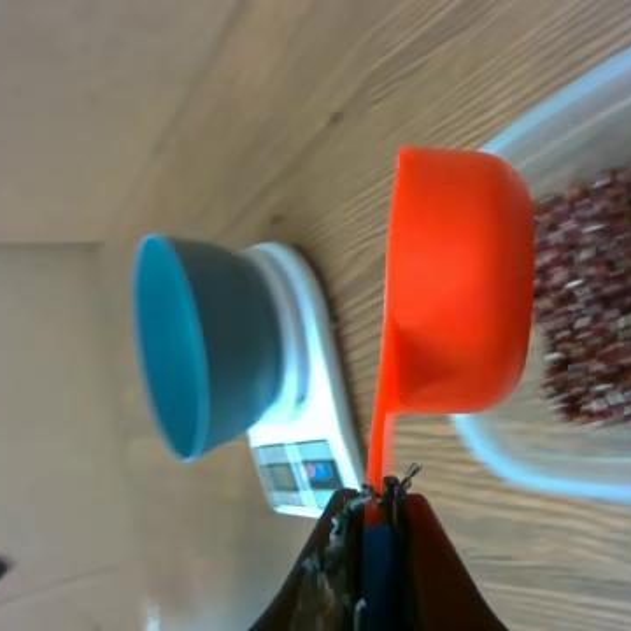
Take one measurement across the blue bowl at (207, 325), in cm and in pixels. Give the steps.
Actual size ~ 13.6 cm
Opposite edges: (192, 242), (225, 441)
Size in pixels = sqrt((225 - 192)**2 + (441 - 242)**2) = 202 px
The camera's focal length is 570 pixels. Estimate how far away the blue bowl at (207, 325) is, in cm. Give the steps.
Depth = focal length * actual size / size in pixels = 570 * 13.6 / 202 = 38.4 cm
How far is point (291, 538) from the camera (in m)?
0.520
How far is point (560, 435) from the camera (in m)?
0.206
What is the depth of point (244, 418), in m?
0.392
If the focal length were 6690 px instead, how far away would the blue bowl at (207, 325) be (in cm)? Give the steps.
Depth = focal length * actual size / size in pixels = 6690 * 13.6 / 202 = 450.4 cm
